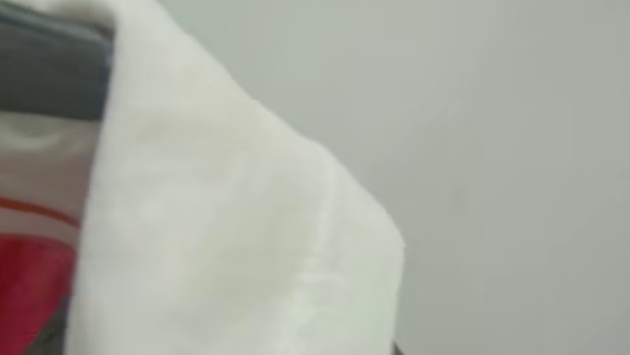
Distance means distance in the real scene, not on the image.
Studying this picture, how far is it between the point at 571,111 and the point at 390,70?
0.564ft

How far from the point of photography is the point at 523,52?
50.4cm

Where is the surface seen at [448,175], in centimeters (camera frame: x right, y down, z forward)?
(13.0, 0.0, 53.6)

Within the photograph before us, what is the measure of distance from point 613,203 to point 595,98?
9.1cm

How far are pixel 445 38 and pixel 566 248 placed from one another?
0.23 meters

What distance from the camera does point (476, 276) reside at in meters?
0.52

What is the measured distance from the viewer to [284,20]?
2.004 ft

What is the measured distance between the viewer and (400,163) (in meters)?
0.56

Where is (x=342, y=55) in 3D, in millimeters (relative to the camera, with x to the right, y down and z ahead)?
(25, -133, 581)

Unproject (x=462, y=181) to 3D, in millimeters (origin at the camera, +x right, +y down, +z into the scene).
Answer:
(143, 5, 531)

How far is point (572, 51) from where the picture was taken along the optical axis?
48.3 cm

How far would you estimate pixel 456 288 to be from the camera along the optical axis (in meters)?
0.53

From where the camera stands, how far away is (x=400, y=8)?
0.56 m

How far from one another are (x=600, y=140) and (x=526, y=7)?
0.446 feet

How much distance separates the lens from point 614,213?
1.542 ft

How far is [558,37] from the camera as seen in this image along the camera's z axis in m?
0.49

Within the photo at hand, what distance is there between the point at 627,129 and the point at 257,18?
40.1cm
